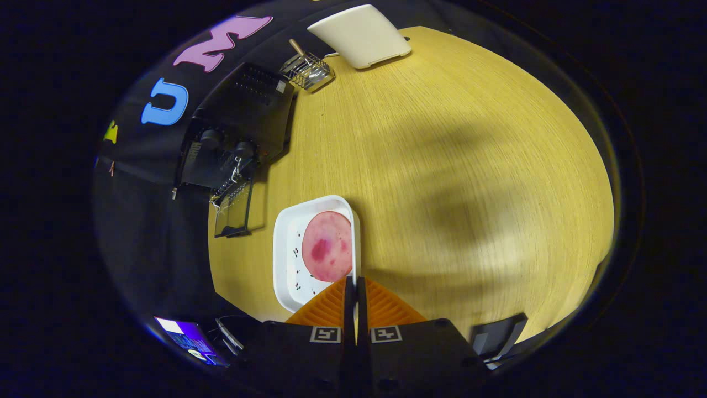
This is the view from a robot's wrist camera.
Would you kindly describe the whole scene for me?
A gripper with orange fingers reaches over a wooden table towards a white tray holding a round pink item. A black oven-like appliance with its door open stands on one side, with a wire basket and a pale appliance further back. Large colourful letters decorate the dark backdrop behind the table.
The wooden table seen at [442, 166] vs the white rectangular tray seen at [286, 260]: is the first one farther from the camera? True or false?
false
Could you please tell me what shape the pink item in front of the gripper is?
It is round, like a flat disc.
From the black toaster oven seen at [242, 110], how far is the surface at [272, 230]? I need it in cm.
24.7
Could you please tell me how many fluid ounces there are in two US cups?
There are 16 US fluid ounces in two US cups.
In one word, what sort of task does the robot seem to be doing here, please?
Cooking
